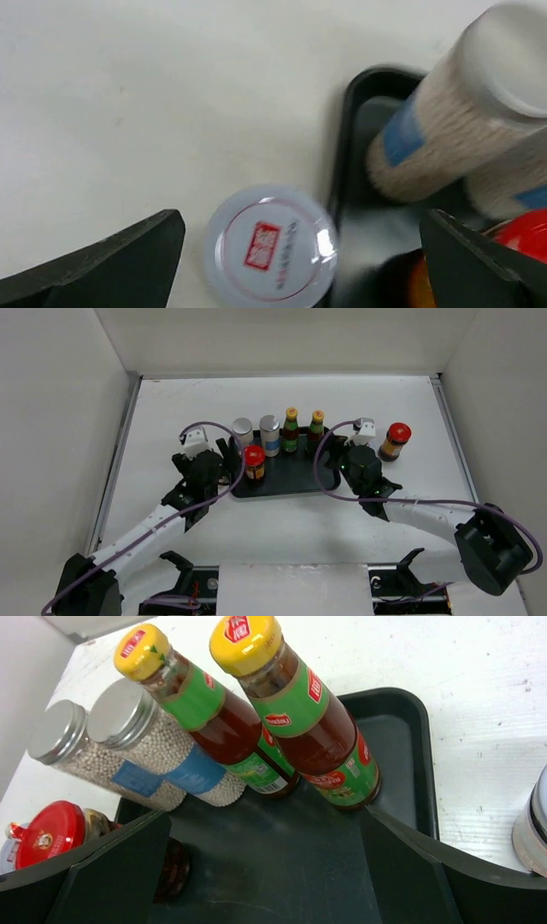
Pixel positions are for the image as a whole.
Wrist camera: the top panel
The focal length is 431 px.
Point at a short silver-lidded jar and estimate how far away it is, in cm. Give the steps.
Pixel: (269, 250)
Edges: (204, 251), (337, 251)
Size in pixels = 337 - 204 = 133 px
True size ≈ 5.9 cm
Depth = focal length × true size / size in pixels = 431 × 5.9 / 133 = 19.1 cm
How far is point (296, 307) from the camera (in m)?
0.186
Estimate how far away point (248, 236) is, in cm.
19.1
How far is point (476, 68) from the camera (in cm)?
18.0
